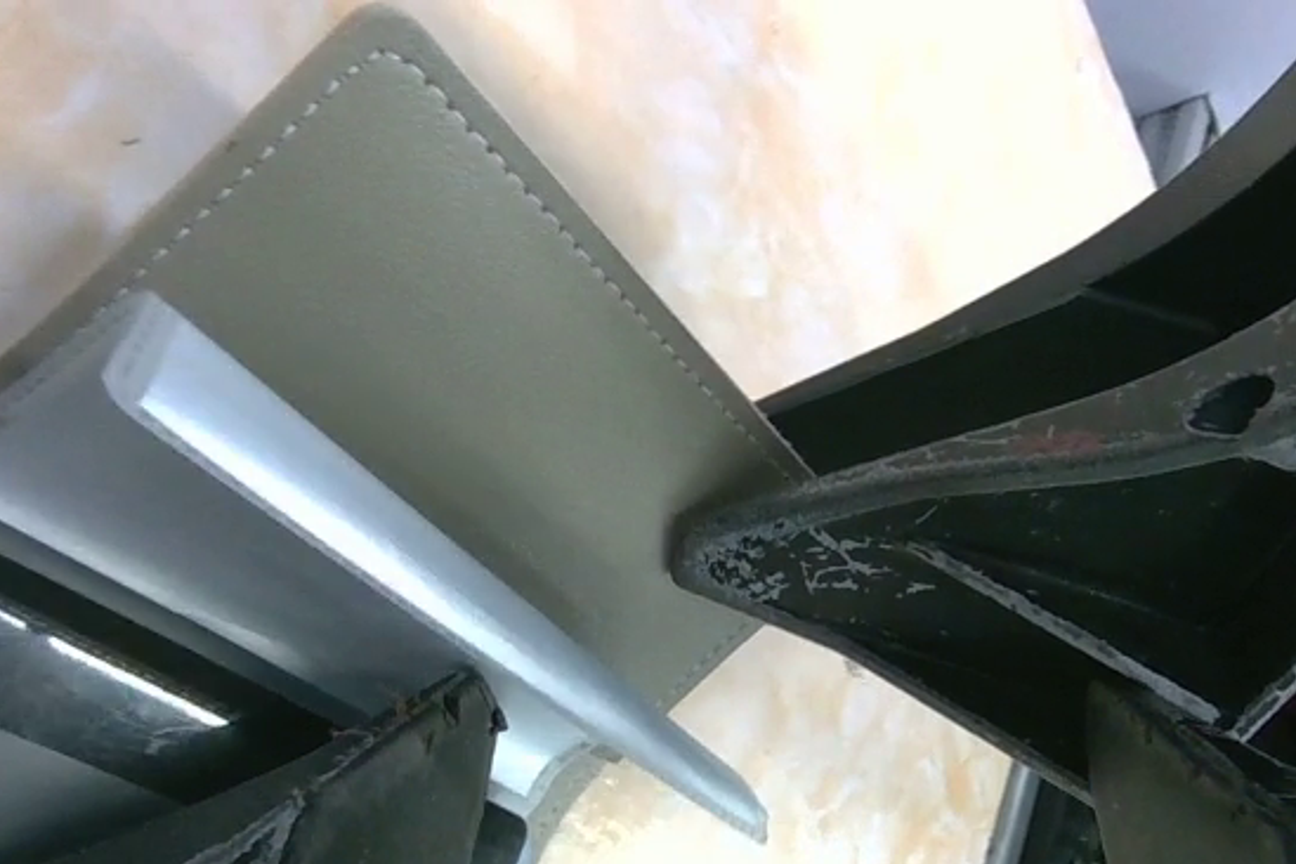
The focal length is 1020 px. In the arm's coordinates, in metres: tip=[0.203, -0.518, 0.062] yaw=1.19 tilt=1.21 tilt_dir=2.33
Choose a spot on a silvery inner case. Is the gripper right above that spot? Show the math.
Silvery inner case: pixel (360, 508)
Going straight down, the gripper lands at: (669, 700)
Gap right in the image ≈ -0.067 m
Gap up in the image ≈ 0.017 m
Image right, in the arm's axes = (cos(yaw), sin(yaw)) = (cos(1.19), sin(1.19)) = (0.372, 0.928)
Image up, in the arm's axes = (-sin(yaw), cos(yaw)) = (-0.928, 0.372)
Move = gap right * image right + gap up * image up = -0.067 * (0.372, 0.928) + 0.017 * (-0.928, 0.372) = (-0.041, -0.056) m
Goal = tip + move = (0.203, -0.518) + (-0.041, -0.056) = (0.162, -0.574) m
Distance to move = sqrt((-0.041)^2 + (-0.056)^2) = 0.069 m
Lined up (within 0.02 m)? 0.069 >= 0.02, so no
